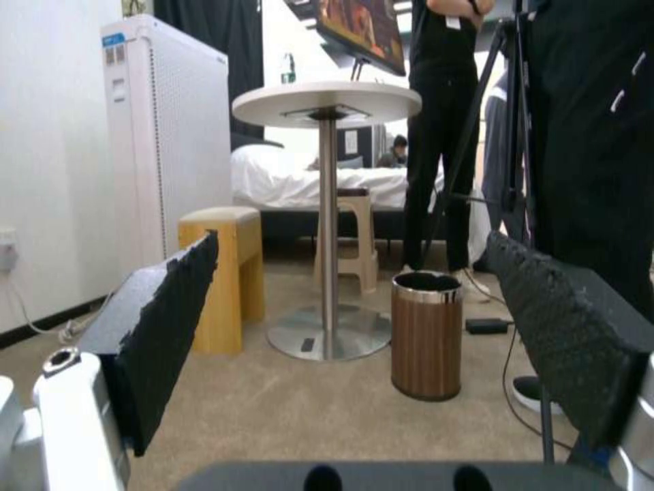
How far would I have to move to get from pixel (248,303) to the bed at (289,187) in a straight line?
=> Somewhere around 1.16 m.
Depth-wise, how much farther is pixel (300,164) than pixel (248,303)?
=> Something like 1.22 m.
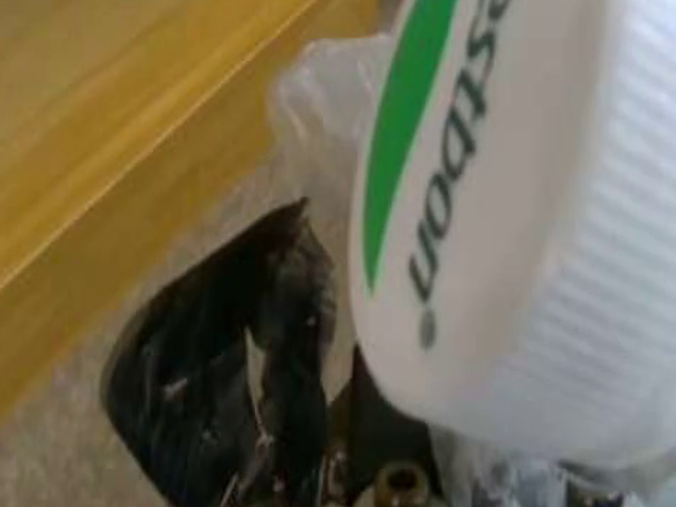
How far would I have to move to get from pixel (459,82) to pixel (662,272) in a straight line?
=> Somewhere around 0.03 m.
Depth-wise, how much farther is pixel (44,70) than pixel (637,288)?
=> Something like 0.38 m.
